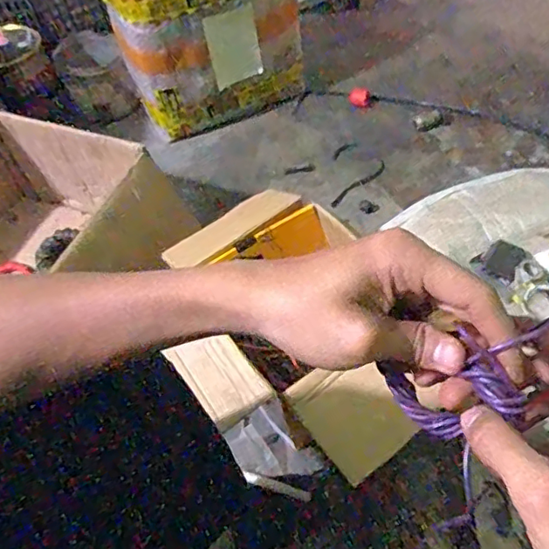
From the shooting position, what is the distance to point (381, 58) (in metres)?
1.307

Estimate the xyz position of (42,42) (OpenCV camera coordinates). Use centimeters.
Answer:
(-48.6, -49.0, 122.8)

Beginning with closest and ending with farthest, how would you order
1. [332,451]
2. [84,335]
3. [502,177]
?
[84,335]
[332,451]
[502,177]

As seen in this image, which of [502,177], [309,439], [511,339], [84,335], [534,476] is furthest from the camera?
[502,177]

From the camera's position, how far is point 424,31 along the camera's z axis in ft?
4.399

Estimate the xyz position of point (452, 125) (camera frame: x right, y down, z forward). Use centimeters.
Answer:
(37.4, -31.1, 115.5)

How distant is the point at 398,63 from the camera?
4.230 ft

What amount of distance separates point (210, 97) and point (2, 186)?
1.394 feet

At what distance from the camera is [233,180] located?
3.752 feet

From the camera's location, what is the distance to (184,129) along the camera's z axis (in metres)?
1.204

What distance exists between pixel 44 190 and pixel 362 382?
70.6cm

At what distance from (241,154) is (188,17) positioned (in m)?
0.272

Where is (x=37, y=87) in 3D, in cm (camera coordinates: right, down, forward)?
(-49.8, -39.6, 123.3)

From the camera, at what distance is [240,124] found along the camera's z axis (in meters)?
1.213

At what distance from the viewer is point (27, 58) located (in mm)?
1231

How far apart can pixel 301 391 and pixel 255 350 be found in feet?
0.363

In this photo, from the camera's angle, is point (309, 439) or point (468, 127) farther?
point (468, 127)

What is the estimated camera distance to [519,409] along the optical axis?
23.9 cm

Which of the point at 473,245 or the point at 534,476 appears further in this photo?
the point at 473,245

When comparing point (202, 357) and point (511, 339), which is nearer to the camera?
point (511, 339)

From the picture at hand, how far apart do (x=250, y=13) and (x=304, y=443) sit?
0.778m

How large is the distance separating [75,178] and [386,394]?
2.275 feet

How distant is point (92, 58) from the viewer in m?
1.208
